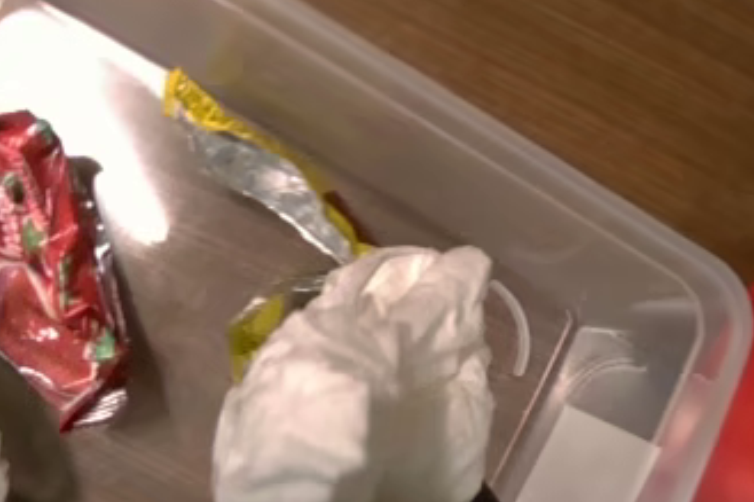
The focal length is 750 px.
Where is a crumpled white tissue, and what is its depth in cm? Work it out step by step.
Location: (356, 399)
Opposite edges: (214, 446), (487, 446)
Size in the image = 487 - 214 = 273 px
Actual size: about 3.1 cm
Distance = focal length * actual size / size in the image = 750 * 3.1 / 273 = 8.5 cm
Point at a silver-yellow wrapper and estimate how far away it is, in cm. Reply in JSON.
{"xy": [257, 175], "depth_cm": 25.5}
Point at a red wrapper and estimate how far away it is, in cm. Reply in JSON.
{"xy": [19, 260], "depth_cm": 25.2}
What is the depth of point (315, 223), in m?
0.252
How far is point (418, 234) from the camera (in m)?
0.289
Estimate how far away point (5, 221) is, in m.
0.251
